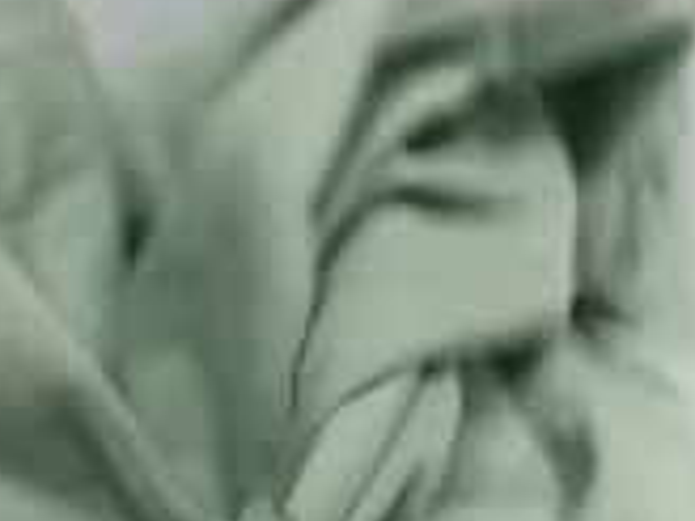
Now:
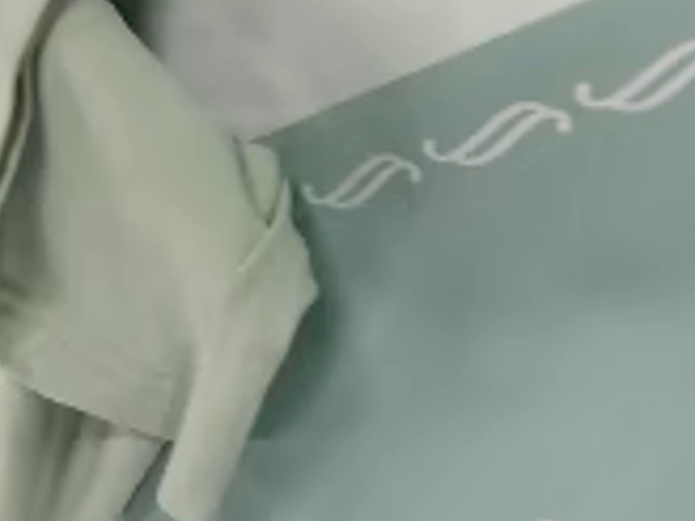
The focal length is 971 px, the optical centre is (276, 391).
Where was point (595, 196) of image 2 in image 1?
out of view
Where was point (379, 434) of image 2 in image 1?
out of view
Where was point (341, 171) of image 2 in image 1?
out of view
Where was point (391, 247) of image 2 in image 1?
out of view
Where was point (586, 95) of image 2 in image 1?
out of view
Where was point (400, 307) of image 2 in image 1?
out of view
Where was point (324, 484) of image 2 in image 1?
out of view
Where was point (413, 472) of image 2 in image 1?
out of view
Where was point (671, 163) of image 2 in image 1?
out of view
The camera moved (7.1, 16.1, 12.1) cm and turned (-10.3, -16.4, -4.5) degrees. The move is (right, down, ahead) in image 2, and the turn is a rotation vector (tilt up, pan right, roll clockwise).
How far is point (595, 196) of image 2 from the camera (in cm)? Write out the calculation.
In image 1: out of view, so can't triangulate
Depth ≈ 20.1 cm
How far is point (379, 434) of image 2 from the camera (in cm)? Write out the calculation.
In image 1: out of view, so can't triangulate
Depth ≈ 24.9 cm
